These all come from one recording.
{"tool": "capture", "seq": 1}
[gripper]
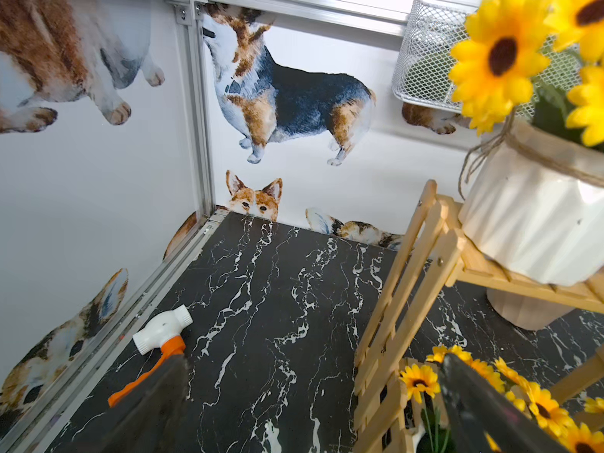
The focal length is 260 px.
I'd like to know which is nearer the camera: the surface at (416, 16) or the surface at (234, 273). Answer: the surface at (416, 16)
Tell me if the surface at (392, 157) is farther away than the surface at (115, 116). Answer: yes
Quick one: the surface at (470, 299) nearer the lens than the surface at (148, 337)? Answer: no
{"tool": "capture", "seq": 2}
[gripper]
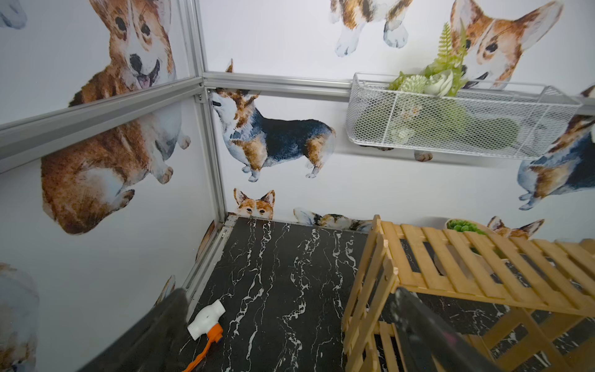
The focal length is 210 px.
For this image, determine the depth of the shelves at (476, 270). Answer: ~24.9 centimeters
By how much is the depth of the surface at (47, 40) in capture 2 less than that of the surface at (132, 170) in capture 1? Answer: 21.6 centimeters
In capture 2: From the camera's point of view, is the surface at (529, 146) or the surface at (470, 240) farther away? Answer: the surface at (529, 146)
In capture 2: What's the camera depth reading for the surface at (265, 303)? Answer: ~48.8 centimeters
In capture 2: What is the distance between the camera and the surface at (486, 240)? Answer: ~29.3 centimeters
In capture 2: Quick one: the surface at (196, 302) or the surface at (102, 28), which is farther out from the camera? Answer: the surface at (196, 302)
